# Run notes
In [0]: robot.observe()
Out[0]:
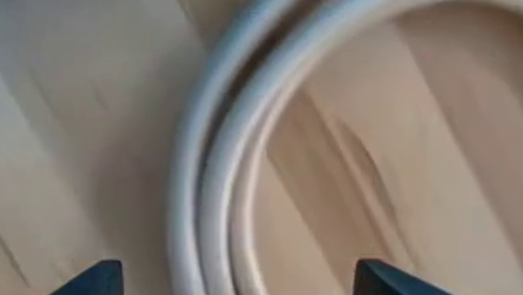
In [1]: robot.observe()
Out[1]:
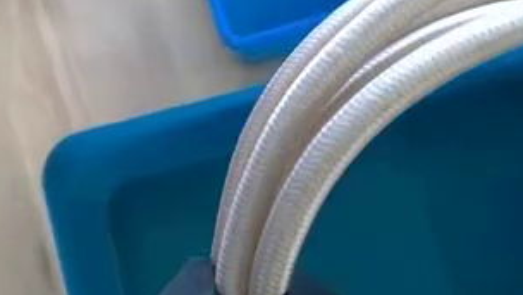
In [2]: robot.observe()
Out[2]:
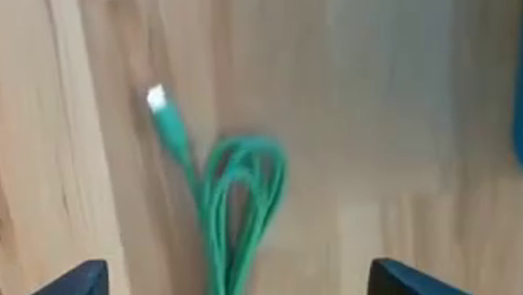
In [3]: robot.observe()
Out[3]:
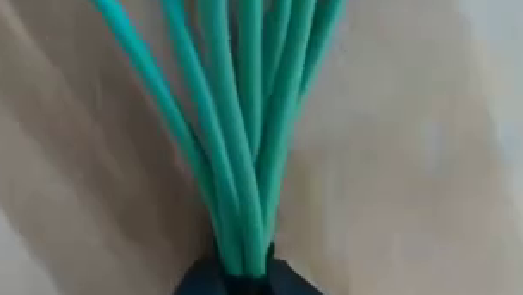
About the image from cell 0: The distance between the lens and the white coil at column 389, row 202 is 5.5 inches.
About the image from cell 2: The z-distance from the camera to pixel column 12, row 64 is 7.8 inches.
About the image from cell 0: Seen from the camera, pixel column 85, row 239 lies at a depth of 4.8 inches.
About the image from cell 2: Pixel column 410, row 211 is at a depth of 8.8 inches.
